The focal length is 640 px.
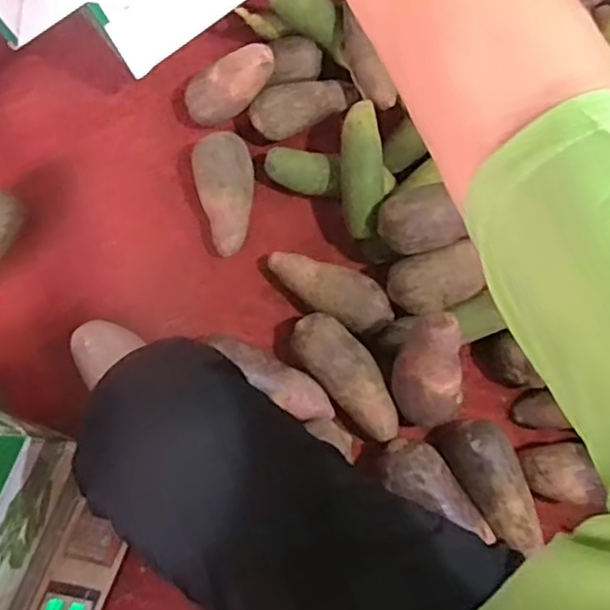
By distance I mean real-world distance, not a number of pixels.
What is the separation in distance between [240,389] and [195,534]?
0.289ft

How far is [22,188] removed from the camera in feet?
2.641

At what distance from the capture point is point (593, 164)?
0.249 m

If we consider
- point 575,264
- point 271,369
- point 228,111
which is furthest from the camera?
point 228,111

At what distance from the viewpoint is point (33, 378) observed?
803 mm

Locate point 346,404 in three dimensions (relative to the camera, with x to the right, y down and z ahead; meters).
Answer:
(0.045, 0.118, 0.816)

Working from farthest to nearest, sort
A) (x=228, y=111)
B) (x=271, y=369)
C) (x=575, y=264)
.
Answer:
(x=228, y=111) > (x=271, y=369) > (x=575, y=264)

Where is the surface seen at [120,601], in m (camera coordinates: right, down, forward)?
(-0.218, 0.342, 0.762)

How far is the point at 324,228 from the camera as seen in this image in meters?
0.895

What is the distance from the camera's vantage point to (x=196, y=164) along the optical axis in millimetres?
847

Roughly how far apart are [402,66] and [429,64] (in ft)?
0.057

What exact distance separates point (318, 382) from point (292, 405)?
0.055 metres

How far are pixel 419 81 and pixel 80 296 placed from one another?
0.632m

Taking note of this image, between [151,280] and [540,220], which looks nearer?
[540,220]

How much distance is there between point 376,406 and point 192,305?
0.256 metres

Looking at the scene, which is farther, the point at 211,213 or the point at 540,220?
the point at 211,213

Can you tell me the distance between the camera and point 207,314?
2.677ft

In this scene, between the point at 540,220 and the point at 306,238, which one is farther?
the point at 306,238

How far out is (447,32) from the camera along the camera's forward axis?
27.5 centimetres

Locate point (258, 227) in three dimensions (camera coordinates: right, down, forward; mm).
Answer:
(-67, -108, 878)

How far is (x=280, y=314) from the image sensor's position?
85.1 centimetres

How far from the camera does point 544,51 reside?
0.865ft

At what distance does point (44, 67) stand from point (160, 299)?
0.374 meters
